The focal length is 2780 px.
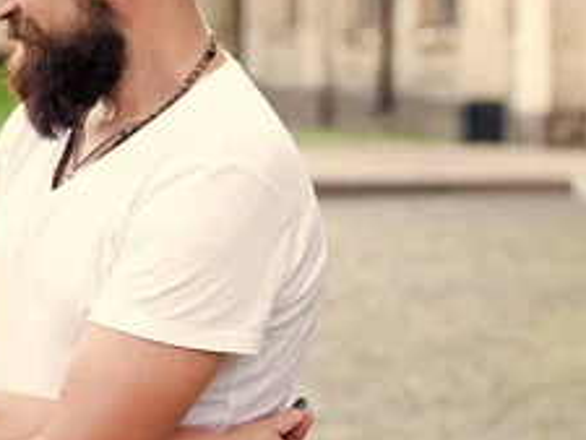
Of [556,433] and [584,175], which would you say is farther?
[584,175]

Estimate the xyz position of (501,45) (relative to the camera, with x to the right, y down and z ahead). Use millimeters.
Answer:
(2182, -1831, 29286)

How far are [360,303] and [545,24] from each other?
14.6 metres

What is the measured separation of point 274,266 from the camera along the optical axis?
298 centimetres

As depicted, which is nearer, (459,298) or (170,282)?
(170,282)

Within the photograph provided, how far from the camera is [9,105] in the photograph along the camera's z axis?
44487 mm

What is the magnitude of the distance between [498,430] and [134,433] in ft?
21.3

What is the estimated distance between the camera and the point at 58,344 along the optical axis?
3068 mm

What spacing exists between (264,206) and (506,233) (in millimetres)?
15264

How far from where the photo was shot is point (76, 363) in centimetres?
292

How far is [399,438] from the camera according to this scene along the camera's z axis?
30.2 ft

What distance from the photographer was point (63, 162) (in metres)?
3.19

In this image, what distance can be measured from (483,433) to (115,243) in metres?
6.40

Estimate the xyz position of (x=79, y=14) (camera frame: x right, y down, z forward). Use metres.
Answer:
(-0.24, -0.23, 3.05)

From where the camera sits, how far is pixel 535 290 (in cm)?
1422

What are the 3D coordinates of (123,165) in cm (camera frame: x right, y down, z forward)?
(-18, -6, 302)

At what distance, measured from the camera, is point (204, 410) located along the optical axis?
3.09 m

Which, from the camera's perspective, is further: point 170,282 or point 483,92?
point 483,92

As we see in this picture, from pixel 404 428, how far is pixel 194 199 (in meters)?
6.57

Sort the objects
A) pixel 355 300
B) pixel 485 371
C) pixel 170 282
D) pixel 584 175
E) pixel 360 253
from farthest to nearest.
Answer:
1. pixel 584 175
2. pixel 360 253
3. pixel 355 300
4. pixel 485 371
5. pixel 170 282

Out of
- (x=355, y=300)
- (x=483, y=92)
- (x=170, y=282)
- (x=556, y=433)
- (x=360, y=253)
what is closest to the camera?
(x=170, y=282)

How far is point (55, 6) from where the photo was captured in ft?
9.99

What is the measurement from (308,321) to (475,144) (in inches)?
1030
